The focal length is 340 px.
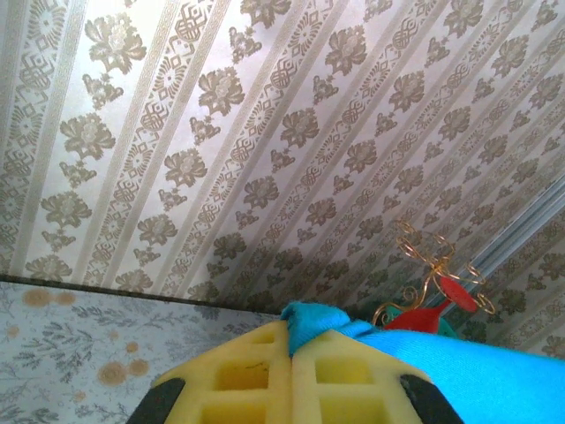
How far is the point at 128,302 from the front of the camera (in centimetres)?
64.6

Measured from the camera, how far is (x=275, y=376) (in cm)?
6.5

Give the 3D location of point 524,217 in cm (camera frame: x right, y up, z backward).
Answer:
(62.4, -1.4, -88.8)

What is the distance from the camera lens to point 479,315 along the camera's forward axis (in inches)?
37.22

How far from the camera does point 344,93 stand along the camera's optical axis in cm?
54.7

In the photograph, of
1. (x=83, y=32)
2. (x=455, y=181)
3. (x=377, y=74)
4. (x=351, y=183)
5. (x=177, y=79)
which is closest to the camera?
(x=83, y=32)

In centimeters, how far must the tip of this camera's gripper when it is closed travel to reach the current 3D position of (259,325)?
72.0

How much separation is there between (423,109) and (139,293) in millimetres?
642

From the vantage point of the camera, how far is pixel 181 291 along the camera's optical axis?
0.713 meters

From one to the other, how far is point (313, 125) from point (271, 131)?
0.236ft

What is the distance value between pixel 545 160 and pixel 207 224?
77.2cm

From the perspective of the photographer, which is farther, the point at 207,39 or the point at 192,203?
the point at 192,203

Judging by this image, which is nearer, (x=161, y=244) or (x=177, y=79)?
(x=177, y=79)

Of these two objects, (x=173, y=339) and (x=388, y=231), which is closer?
(x=173, y=339)

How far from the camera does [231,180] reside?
23.14 inches

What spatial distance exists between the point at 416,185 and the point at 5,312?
2.504ft

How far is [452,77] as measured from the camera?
0.585m

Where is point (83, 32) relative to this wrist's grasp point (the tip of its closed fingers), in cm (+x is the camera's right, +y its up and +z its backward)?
(-24.0, 24.7, -30.7)

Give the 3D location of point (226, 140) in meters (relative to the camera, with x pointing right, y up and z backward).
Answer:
(-0.093, 0.112, -0.540)

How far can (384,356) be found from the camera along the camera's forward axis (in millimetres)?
70

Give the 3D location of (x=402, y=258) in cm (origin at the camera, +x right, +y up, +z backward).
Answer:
(29.5, -11.6, -86.9)

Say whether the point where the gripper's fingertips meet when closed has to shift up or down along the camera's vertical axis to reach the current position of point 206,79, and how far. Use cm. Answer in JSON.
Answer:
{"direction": "up", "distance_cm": 21.9}

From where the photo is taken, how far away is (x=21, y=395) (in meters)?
0.455

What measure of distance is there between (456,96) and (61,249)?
28.99 inches

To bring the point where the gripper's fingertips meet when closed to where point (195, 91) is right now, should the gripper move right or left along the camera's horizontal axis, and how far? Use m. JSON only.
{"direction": "left", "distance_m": 0.128}

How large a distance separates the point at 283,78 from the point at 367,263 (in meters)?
0.509

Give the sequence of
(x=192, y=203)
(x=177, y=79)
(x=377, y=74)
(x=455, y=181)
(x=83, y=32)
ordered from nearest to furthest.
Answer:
(x=83, y=32) < (x=177, y=79) < (x=377, y=74) < (x=192, y=203) < (x=455, y=181)
